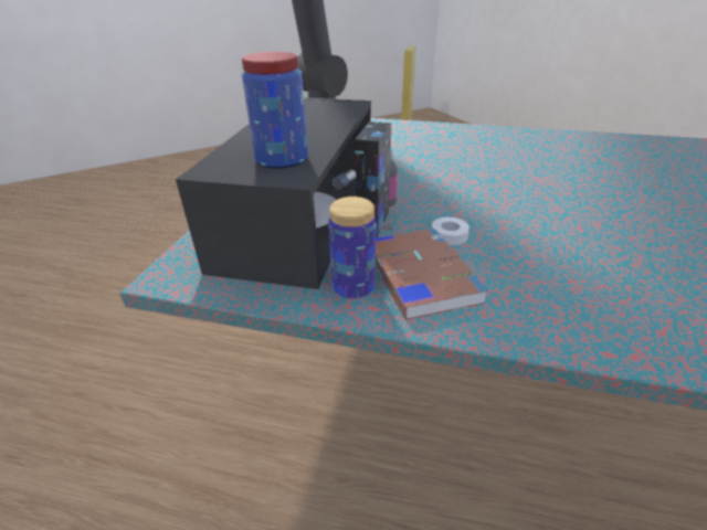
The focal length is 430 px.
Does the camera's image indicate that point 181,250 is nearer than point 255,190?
No

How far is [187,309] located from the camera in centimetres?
61.6

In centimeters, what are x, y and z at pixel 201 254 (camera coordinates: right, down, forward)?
(-22.5, -1.6, 64.1)

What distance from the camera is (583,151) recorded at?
3.433 ft

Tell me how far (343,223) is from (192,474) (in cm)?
106.1

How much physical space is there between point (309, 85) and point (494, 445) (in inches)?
45.42

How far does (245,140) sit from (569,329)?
0.548 m

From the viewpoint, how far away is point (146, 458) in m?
1.285

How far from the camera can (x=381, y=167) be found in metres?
0.692

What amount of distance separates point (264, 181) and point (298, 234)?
0.269 feet

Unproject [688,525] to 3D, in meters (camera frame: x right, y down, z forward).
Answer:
(0.862, 0.669, 1.110)

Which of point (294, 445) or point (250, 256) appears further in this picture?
point (294, 445)

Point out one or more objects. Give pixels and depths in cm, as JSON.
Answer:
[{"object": "box", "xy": [375, 168], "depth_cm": 67.4}, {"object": "jar", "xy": [275, 108], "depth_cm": 54.4}, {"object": "book", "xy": [425, 274], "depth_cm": 61.9}]

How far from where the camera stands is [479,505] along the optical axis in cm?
115.9

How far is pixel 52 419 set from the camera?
1.403m

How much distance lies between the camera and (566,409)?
139.8 centimetres

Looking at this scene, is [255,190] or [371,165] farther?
[371,165]

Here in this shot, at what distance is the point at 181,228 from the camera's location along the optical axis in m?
2.390
